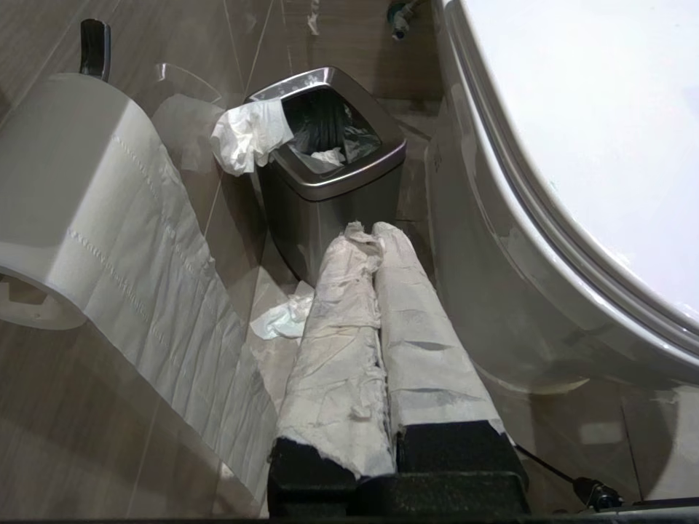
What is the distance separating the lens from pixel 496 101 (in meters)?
0.463

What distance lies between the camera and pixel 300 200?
677 mm

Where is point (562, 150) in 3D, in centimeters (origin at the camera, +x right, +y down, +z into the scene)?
(18.0, -9.5, 41.3)

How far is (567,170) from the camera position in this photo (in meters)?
0.400

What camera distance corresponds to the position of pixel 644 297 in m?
0.347

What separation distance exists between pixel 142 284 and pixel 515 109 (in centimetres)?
36.9

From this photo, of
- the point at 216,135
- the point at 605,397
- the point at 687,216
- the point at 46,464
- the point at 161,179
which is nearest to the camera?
the point at 161,179

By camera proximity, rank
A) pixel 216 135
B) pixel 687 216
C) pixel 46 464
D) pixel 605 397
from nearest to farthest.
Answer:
pixel 46 464 → pixel 687 216 → pixel 216 135 → pixel 605 397

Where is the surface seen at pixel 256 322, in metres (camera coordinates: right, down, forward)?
(-0.157, 0.103, 0.786)

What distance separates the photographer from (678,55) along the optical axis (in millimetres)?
471

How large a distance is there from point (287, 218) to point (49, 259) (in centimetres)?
57.7

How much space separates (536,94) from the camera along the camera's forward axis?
17.86 inches

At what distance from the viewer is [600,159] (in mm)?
405

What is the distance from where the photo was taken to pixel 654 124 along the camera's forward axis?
425mm

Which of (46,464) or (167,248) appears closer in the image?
(167,248)

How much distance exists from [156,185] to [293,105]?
22.37 inches

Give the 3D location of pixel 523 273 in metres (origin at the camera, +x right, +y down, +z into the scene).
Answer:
(0.156, 0.011, 0.436)

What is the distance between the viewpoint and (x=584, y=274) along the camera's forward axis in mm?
377

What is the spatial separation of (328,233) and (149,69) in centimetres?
35.5

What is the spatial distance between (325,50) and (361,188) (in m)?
0.517

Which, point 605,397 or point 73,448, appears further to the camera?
point 605,397

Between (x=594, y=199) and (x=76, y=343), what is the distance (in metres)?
0.408

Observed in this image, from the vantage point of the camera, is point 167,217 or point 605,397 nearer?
point 167,217
